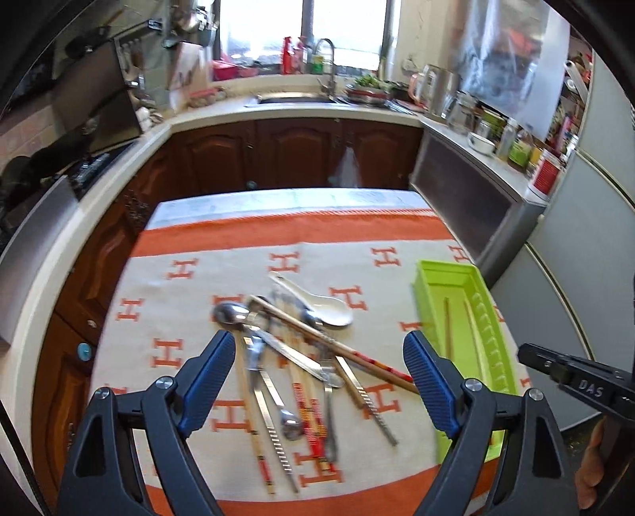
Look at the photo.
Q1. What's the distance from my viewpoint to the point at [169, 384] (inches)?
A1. About 2.7 inches from the camera.

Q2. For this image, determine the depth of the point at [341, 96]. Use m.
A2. Maybe 1.093 metres.

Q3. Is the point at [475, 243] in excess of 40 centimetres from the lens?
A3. Yes

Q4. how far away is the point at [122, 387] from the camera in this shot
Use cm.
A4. It's roughly 22.3 centimetres from the lens.

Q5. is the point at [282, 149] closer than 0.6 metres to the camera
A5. No

